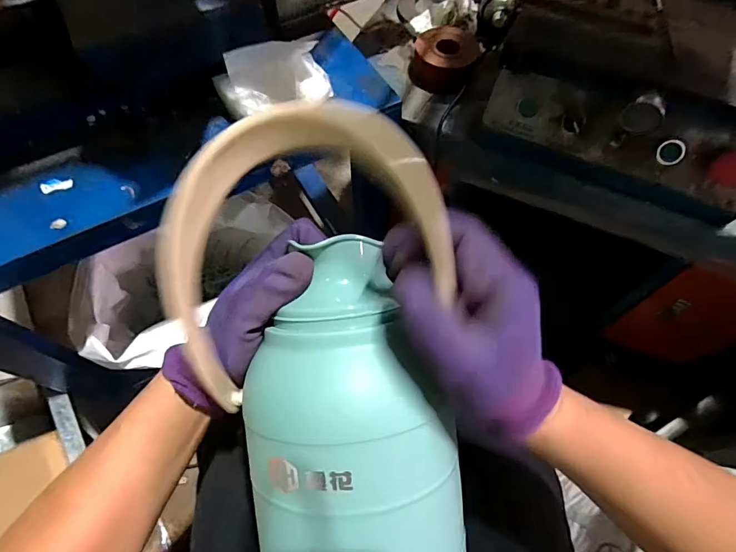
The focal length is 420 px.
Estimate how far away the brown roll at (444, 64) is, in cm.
66.6
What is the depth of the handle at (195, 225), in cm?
23.1
